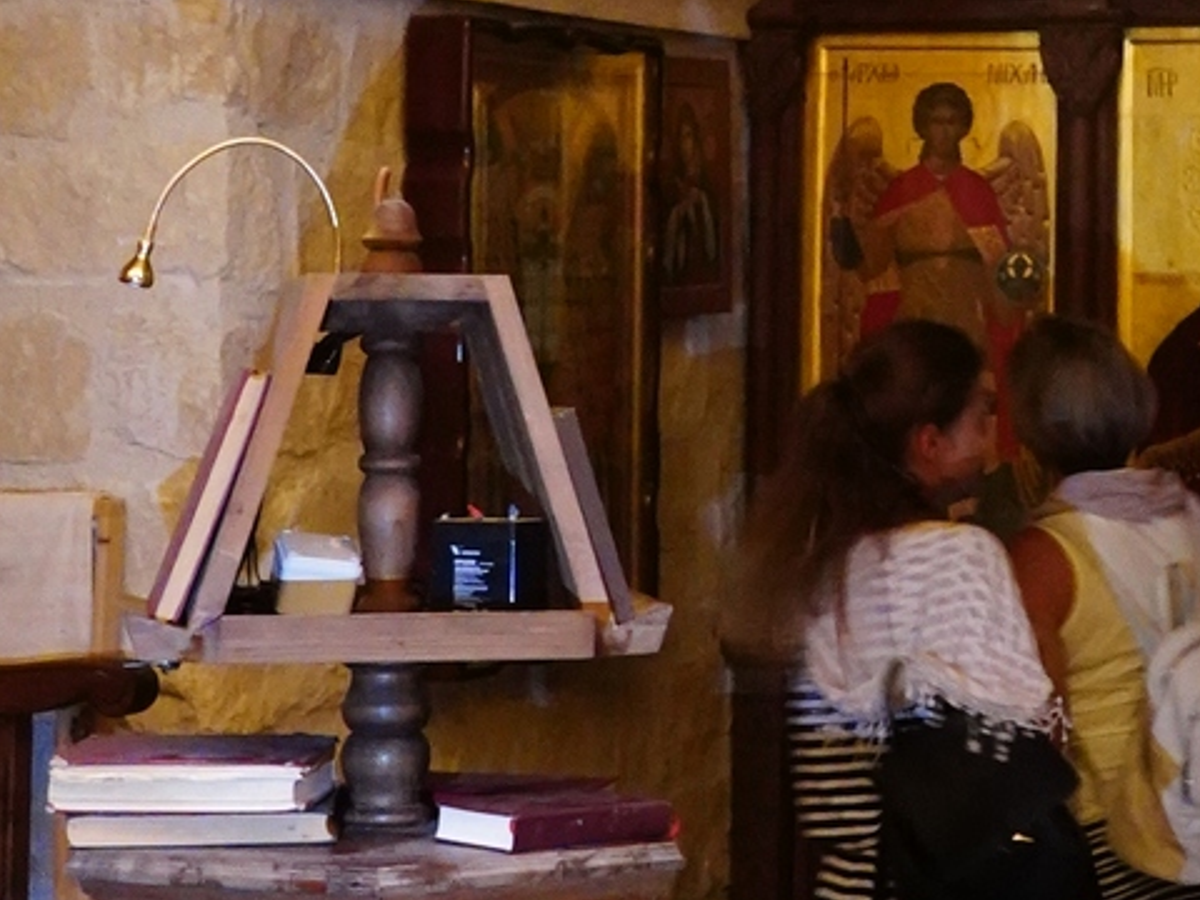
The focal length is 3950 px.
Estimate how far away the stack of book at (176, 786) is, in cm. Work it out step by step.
Edge pixels: (47, 786), (337, 786)
Real size: about 29.2 cm
Size in the image = 337 - 47 = 290 px
Distance from the camera = focal length * real size / size in the image = 3950 * 29.2 / 290 = 397.7 cm
